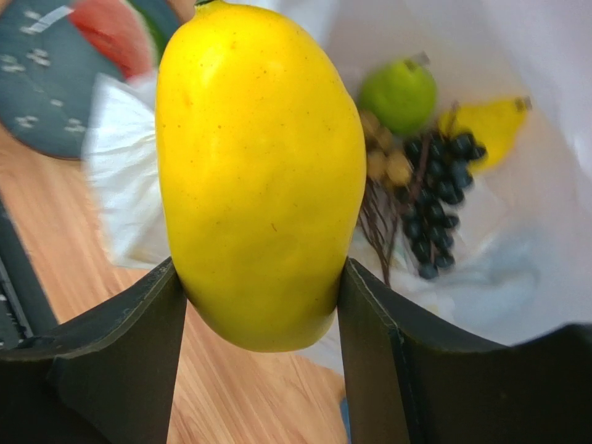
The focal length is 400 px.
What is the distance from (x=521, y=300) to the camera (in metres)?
0.383

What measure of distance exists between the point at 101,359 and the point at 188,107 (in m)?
0.059

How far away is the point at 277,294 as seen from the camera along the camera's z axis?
117mm

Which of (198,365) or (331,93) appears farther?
(198,365)

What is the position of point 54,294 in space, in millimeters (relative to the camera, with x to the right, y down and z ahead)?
(-245, 74, 380)

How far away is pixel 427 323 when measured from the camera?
87 mm

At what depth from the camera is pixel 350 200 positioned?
0.116 m

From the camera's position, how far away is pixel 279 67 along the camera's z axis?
0.309 ft

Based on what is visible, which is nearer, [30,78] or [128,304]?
[128,304]

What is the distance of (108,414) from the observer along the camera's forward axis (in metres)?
0.071

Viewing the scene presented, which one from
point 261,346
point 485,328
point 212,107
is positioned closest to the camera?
point 212,107

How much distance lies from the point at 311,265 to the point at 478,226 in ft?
1.200

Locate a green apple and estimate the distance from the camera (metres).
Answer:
(398, 93), 0.365 metres

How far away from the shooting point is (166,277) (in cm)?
11.8

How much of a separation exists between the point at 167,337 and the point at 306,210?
0.181ft

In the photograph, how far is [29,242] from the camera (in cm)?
38.4

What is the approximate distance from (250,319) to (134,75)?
0.345 meters

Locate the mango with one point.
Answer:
(259,176)

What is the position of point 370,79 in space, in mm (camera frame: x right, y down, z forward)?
(67, -130, 371)
